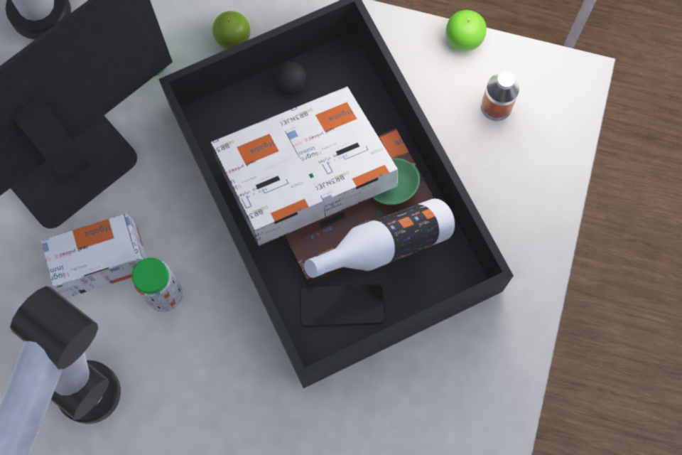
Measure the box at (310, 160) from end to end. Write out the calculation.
True span: about 27.5 cm
Endpoints: (233, 194), (375, 133)
Span in the image = sqrt((375 - 233)^2 + (194 - 133)^2) = 155 px
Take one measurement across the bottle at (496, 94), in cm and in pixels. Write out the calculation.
True span: about 5.8 cm
Endpoints: (484, 90), (515, 100)
Span in the image = sqrt((515 - 484)^2 + (100 - 90)^2) = 33 px
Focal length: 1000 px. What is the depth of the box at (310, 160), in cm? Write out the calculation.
Depth = focal length * true span / span in the image = 1000 * 27.5 / 155 = 177.4 cm
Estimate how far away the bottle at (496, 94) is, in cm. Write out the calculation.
Depth = focal length * true span / span in the image = 1000 * 5.8 / 33 = 175.8 cm
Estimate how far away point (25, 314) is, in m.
1.39
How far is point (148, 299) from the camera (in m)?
1.71
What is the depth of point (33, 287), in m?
1.82
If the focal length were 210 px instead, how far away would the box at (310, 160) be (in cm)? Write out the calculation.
Depth = focal length * true span / span in the image = 210 * 27.5 / 155 = 37.3 cm
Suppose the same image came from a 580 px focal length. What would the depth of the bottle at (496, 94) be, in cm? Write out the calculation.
Depth = focal length * true span / span in the image = 580 * 5.8 / 33 = 101.9 cm
